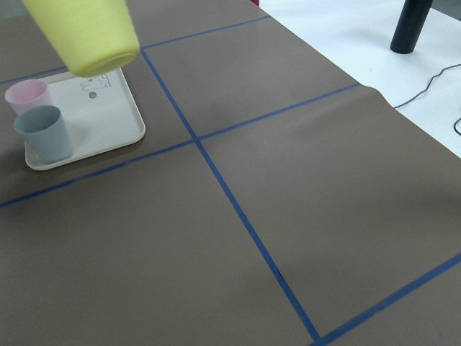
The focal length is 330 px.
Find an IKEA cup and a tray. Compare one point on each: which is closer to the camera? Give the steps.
IKEA cup: pixel (40, 126), depth ≈ 60.0 cm
Tray: pixel (101, 115), depth ≈ 70.2 cm
Compare the depths: 60.0 < 70.2
Closer to the camera: IKEA cup
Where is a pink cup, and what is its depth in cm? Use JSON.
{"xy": [29, 94], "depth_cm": 64.7}
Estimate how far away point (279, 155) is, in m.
0.607
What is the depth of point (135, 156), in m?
0.620
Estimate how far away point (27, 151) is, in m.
0.624
